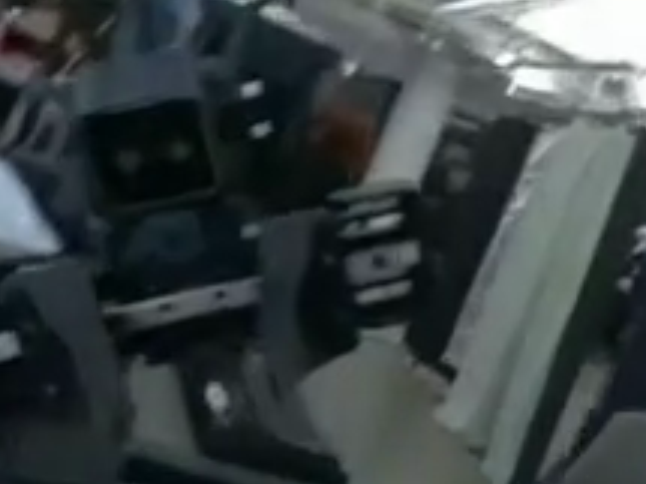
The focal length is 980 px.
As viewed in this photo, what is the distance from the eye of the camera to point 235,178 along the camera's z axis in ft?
1.303

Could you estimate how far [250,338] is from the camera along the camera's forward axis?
38.4 centimetres

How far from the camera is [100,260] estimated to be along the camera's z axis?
0.384 metres

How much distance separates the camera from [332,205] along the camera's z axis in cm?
36.7

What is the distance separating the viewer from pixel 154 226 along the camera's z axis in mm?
378

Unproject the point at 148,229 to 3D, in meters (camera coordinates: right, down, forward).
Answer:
(-0.060, -0.004, 0.378)

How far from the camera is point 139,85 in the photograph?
0.372m

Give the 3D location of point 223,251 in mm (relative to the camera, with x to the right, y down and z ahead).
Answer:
(-34, 4, 379)

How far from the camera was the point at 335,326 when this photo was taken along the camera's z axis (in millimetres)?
366

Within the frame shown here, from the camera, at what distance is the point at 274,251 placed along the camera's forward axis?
1.151 feet

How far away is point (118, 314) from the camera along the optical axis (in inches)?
14.80
